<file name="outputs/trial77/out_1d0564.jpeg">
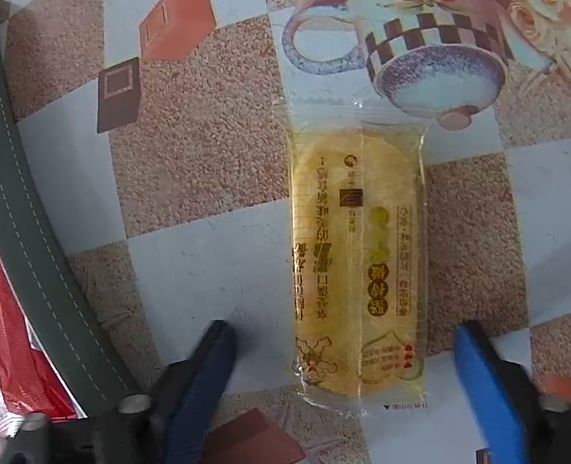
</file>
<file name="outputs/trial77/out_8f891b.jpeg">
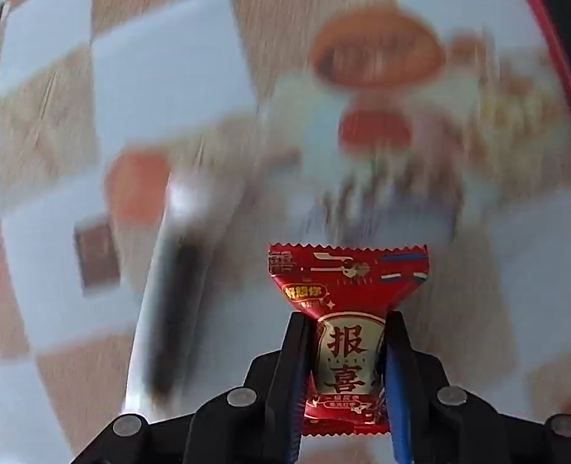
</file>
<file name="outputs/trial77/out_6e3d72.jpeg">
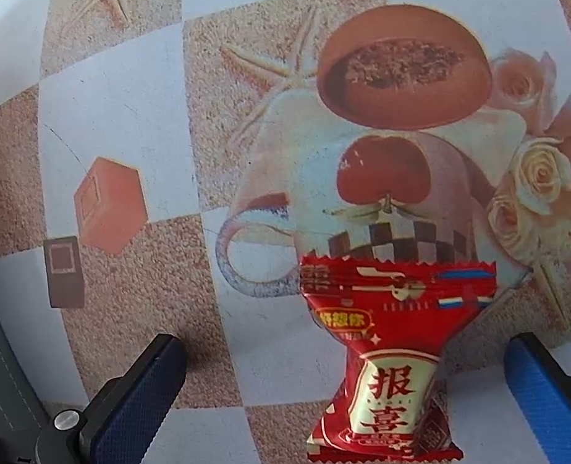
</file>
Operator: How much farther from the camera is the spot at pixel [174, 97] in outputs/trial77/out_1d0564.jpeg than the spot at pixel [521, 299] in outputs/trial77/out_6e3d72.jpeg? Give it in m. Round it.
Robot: 0.02 meters.
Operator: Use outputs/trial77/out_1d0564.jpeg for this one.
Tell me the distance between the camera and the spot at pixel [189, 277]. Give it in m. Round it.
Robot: Approximately 0.13 meters.
